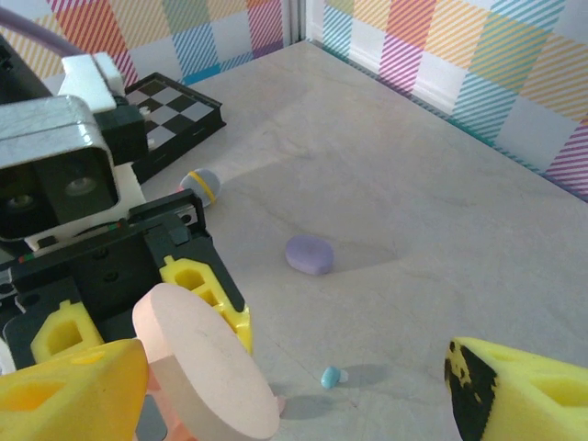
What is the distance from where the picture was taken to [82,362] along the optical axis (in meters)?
0.078

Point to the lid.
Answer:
(207, 359)

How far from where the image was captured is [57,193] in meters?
0.116

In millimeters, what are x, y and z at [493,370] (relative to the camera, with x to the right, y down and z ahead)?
(41, 30, 73)

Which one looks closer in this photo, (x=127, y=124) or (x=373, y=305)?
(x=127, y=124)

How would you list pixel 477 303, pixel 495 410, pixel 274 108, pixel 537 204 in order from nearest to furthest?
pixel 495 410 → pixel 477 303 → pixel 537 204 → pixel 274 108

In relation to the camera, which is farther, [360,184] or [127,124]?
[360,184]

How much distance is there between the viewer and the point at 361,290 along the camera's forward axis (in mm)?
423

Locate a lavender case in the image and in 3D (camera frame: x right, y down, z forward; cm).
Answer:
[310,254], at (2.4, 3.9, 42.6)

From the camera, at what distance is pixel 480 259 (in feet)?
1.450

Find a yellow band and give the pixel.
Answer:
(201, 183)

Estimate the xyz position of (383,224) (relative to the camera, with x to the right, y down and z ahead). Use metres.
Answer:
(0.125, 0.004, 0.482)

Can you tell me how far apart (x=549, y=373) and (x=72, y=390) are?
0.091 meters

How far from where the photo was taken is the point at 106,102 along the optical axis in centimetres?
13.0

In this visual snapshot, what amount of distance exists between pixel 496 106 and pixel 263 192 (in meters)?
0.384

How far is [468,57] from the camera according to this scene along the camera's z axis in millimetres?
553

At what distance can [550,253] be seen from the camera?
17.46 inches

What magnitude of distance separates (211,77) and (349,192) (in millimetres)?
409

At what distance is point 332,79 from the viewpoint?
708 millimetres

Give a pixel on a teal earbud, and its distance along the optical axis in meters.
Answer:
(330,375), 0.352 meters

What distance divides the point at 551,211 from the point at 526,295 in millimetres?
148
